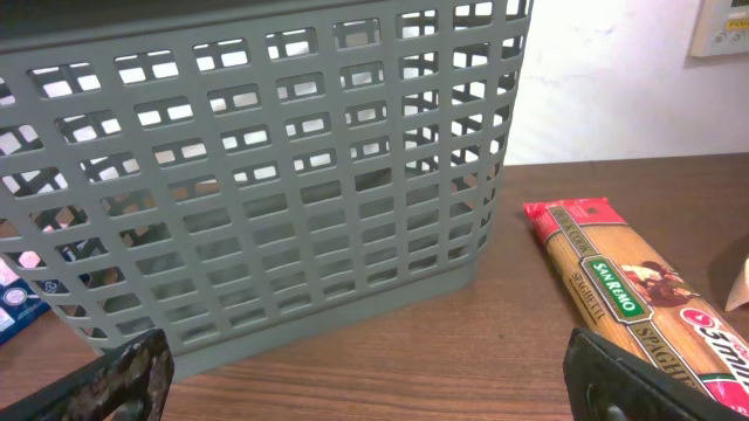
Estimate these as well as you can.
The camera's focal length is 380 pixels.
the basket at (321, 105) left-right relation to gripper = left
the basket at (321, 105) forward offset from the fingertips along the gripper's axis (millimeters) = 151
TCP vertical move in camera frame for the basket at (321, 105) = up
